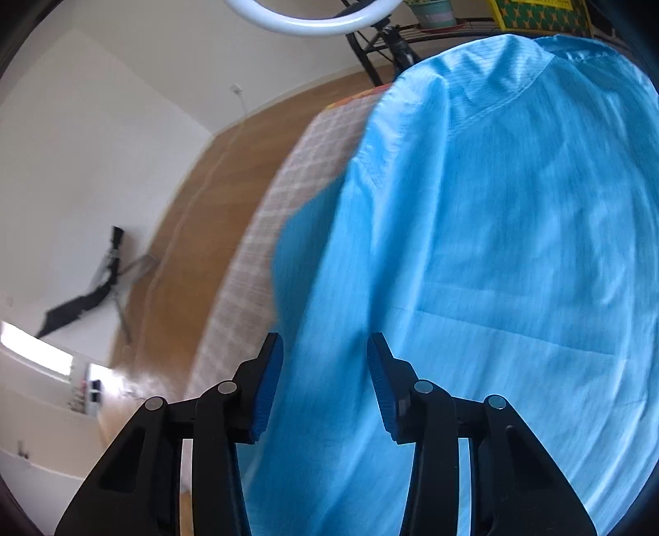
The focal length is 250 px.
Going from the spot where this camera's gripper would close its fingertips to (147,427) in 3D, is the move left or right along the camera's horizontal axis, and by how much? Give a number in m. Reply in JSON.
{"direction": "left", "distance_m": 0.057}

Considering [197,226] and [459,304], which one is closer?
[459,304]

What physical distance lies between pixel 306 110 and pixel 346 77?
1.017 ft

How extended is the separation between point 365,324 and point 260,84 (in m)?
1.812

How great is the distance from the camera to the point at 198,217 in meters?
1.293

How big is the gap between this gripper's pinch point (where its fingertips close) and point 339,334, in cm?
1.0

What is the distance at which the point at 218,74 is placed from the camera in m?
1.261

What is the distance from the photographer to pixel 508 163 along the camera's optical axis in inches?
6.06

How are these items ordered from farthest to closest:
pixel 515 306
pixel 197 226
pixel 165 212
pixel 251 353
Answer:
pixel 165 212
pixel 197 226
pixel 251 353
pixel 515 306

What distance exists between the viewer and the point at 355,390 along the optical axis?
0.434 feet

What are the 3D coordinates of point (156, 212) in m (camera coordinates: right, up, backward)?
(-1.549, 0.573, -1.881)

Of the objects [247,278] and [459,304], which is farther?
[247,278]

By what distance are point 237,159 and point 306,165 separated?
1204 millimetres

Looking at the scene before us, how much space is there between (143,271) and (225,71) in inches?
63.29

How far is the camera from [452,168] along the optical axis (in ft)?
0.607

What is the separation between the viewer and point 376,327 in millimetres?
148

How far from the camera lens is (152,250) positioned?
170.2 cm

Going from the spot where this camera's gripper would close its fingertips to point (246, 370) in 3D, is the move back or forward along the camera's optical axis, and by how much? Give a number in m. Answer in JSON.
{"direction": "back", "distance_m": 0.040}

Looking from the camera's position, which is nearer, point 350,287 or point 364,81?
point 350,287

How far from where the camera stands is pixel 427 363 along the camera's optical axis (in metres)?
0.144

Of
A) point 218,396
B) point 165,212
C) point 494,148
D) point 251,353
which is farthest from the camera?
point 165,212

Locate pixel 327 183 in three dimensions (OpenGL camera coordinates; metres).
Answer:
(0.001, 0.114, -0.302)

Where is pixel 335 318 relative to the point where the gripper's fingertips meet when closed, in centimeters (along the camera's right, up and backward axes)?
(0.4, 1.2, -1.0)

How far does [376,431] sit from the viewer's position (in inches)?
5.40

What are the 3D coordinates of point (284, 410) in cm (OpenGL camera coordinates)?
(-2.3, -7.6, -12.6)

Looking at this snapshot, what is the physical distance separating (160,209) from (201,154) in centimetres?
65.4

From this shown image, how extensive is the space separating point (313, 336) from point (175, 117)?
263.1 centimetres
